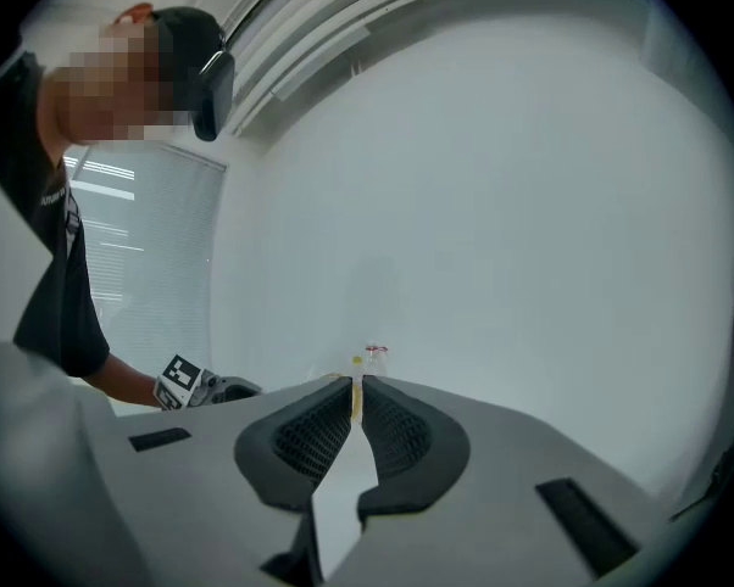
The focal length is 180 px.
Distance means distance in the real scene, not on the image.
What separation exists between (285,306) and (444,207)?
811 mm

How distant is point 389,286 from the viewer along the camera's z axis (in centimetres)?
59.8

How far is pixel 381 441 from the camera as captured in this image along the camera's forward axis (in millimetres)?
83

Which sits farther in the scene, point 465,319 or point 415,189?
point 415,189

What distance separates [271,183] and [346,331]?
1.235 metres

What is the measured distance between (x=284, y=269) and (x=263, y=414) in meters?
0.952

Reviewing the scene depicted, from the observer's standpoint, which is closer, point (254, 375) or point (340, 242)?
point (340, 242)

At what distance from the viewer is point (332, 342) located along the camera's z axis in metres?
0.704

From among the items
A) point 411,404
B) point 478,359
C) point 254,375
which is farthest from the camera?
point 254,375

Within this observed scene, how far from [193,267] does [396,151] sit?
1385mm

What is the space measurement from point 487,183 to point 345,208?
0.526m

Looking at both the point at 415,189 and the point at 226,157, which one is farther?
the point at 226,157

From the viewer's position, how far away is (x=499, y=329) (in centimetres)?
42.8

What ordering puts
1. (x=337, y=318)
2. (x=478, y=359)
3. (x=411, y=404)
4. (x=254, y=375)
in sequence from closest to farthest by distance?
(x=411, y=404) < (x=478, y=359) < (x=337, y=318) < (x=254, y=375)

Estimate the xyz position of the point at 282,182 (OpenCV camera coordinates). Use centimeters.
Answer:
(-56.5, -75.1, 104.7)

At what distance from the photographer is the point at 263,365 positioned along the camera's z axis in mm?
953

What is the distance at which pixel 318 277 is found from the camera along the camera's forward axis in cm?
76.8

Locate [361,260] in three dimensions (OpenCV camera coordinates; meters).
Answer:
(-0.020, -0.122, 0.660)

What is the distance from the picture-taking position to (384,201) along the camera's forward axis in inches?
24.51

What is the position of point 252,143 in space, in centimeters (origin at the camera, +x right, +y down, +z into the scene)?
(-110.9, -148.4, 130.3)

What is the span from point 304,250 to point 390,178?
501 millimetres

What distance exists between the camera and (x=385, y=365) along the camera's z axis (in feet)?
1.909

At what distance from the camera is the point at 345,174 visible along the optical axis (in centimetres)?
73.9
